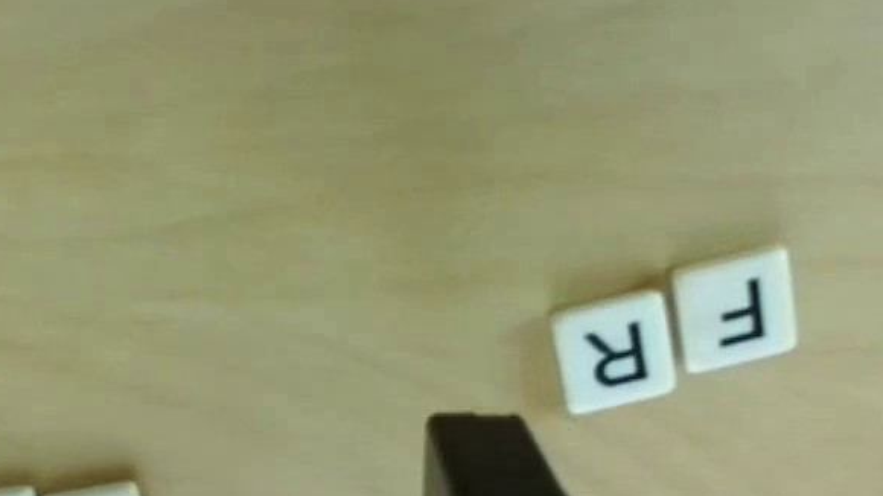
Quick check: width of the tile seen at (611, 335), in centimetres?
Approx. 1.9 centimetres.
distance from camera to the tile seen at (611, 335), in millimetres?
Approx. 193 millimetres.
